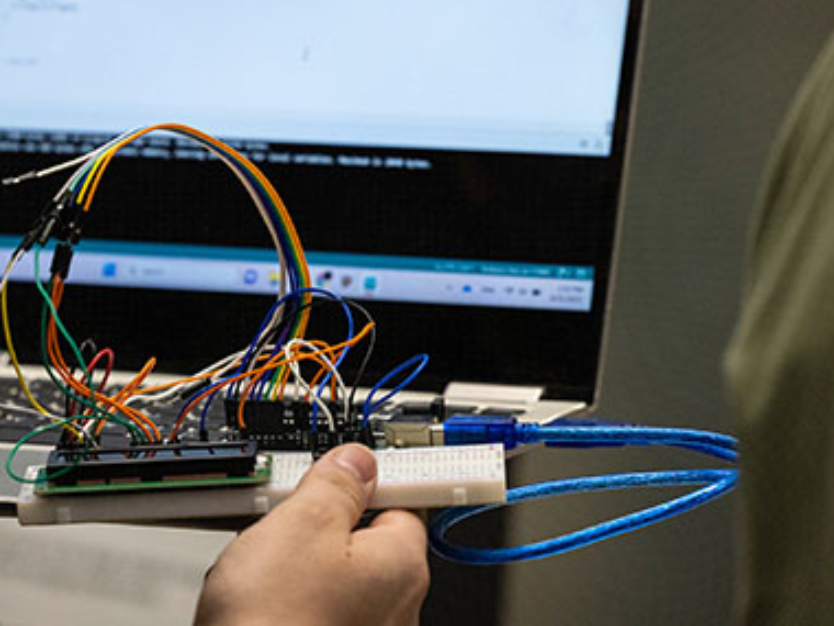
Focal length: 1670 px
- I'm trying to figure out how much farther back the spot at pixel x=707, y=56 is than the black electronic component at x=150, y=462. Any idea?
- Around 262 mm.
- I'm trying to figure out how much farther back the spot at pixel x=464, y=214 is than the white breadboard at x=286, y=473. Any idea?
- Around 226 mm.
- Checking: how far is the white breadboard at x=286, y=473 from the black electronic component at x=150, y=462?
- Around 49 mm.
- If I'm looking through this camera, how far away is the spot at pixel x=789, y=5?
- Around 804 mm.
